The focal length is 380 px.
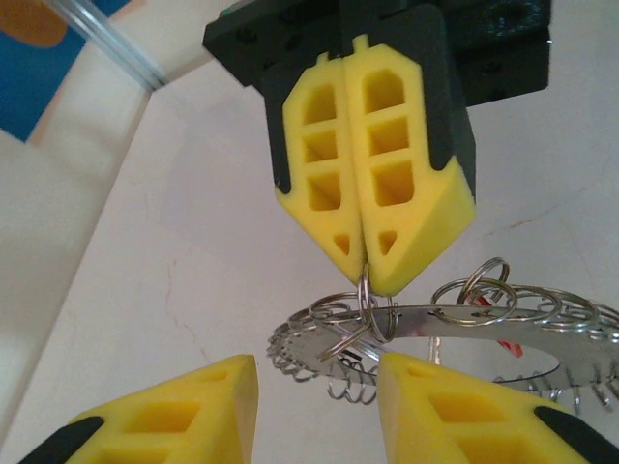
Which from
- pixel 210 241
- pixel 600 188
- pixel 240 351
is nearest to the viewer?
pixel 600 188

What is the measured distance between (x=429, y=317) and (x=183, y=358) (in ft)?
1.034

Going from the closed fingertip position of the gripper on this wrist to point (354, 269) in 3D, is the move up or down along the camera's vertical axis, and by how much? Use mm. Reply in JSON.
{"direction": "up", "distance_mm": 25}

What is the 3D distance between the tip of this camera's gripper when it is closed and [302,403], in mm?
209

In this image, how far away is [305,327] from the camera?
0.131 meters

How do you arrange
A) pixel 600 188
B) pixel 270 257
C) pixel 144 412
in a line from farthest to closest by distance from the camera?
pixel 270 257 → pixel 600 188 → pixel 144 412

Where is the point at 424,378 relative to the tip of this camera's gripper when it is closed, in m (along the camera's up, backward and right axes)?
(0.006, 0.019, 0.021)

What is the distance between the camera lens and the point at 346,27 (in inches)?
3.96

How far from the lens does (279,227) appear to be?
383 mm

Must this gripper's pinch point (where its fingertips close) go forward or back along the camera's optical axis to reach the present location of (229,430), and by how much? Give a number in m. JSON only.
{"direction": "back", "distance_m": 0.026}

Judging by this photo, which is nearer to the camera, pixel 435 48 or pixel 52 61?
pixel 435 48

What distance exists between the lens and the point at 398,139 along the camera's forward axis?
9.8 centimetres

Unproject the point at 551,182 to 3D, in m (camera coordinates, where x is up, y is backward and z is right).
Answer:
(0.034, -0.261, 0.168)

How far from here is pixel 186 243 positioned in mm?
455

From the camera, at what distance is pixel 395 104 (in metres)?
0.102

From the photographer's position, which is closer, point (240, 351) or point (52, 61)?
point (240, 351)

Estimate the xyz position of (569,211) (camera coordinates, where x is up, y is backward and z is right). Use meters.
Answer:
(0.013, -0.247, 0.170)

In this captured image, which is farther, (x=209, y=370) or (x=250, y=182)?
(x=250, y=182)

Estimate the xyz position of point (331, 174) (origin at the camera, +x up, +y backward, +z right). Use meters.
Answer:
(0.016, -0.104, 0.006)

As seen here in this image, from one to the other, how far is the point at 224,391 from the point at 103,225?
1.994 ft

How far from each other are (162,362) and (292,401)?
165mm

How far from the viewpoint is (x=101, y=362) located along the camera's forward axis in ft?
1.422

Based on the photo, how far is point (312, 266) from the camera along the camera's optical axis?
337 millimetres

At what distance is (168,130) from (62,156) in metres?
0.176

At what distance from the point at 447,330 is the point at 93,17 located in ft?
2.727

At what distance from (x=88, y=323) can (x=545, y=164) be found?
529 mm

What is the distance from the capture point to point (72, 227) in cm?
60.6
